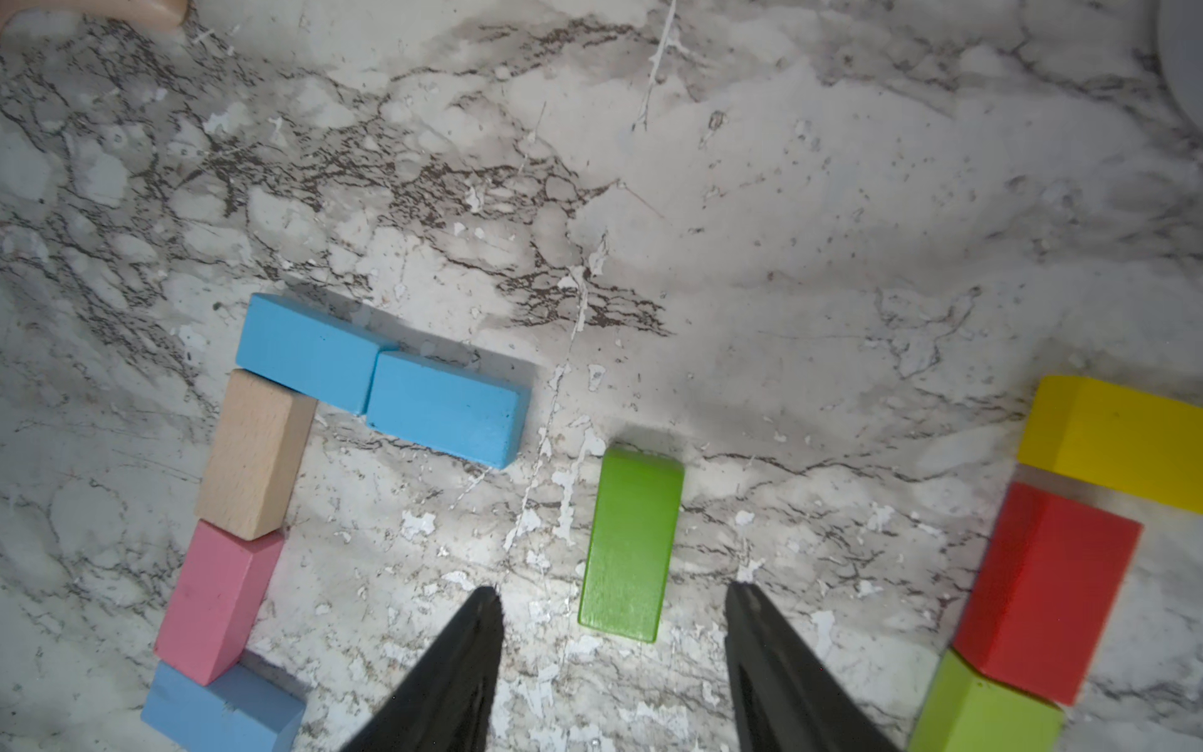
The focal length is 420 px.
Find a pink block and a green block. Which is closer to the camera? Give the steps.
Pink block: pixel (227, 565), depth ≈ 17.3 cm
Green block: pixel (641, 481), depth ≈ 15.1 cm
Compare the depths: 15.1 < 17.3
Closer to the camera: green block
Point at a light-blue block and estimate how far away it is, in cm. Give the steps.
Pixel: (457, 411)
Endpoints: (372, 387), (522, 431)
Span in the image = √((522 - 372)² + (431 - 387)²) = 156 px
True span ≈ 6.1 cm
Distance = focal length × true span / span in the image = 420 × 6.1 / 156 = 16.4 cm
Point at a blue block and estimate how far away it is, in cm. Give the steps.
Pixel: (315, 353)
Endpoints: (243, 324), (372, 377)
Span in the image = √((372 - 243)² + (377 - 324)²) = 139 px
True span ≈ 5.8 cm
Distance = focal length × true span / span in the image = 420 × 5.8 / 139 = 17.5 cm
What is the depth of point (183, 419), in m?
0.19
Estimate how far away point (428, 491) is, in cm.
17.7
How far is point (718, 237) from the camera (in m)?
0.16
